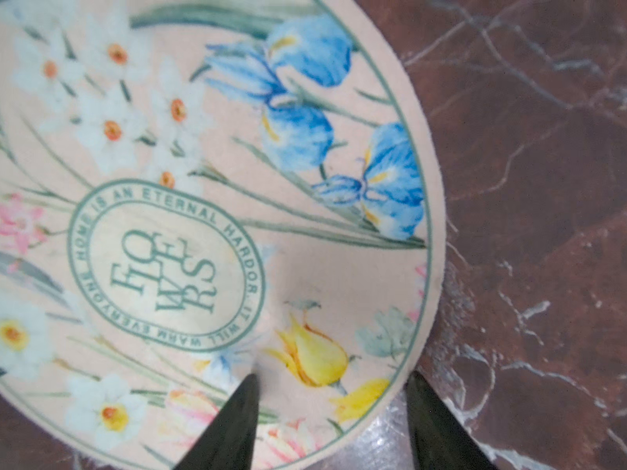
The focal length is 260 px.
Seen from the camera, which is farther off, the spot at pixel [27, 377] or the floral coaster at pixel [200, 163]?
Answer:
the spot at pixel [27, 377]
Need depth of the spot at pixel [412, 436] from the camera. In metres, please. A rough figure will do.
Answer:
0.08 metres
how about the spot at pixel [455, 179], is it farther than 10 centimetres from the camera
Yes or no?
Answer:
no
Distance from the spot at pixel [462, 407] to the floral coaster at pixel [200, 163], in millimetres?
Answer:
120 millimetres
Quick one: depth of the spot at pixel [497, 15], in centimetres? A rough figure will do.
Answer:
6 centimetres
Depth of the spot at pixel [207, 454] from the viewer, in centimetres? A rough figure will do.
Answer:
6 centimetres
